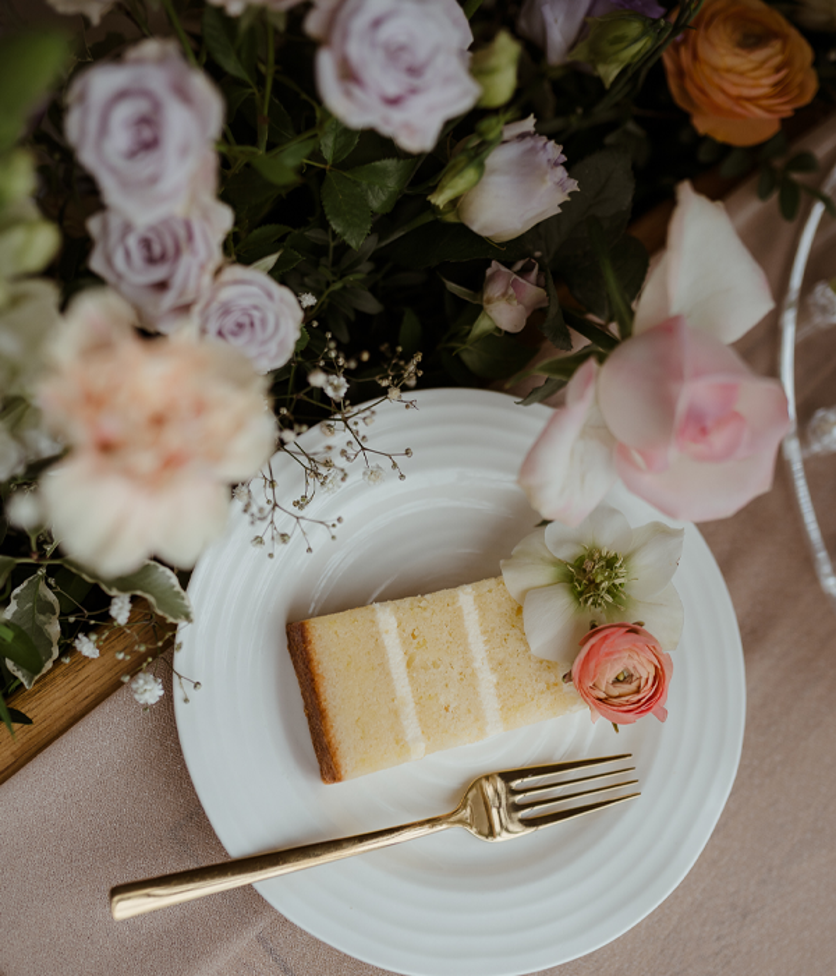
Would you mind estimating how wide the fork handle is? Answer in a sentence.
The real-world width of the fork handle is close to 0.9 cm.

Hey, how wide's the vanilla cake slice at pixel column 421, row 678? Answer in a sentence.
The width across the vanilla cake slice at pixel column 421, row 678 works out to 5.5 cm.

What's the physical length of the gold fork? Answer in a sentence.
Based on the photo, the length of the gold fork is estimated at 18.8 cm.

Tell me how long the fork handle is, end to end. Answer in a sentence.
Based on the photo, the length of the fork handle is estimated at 11.9 cm.

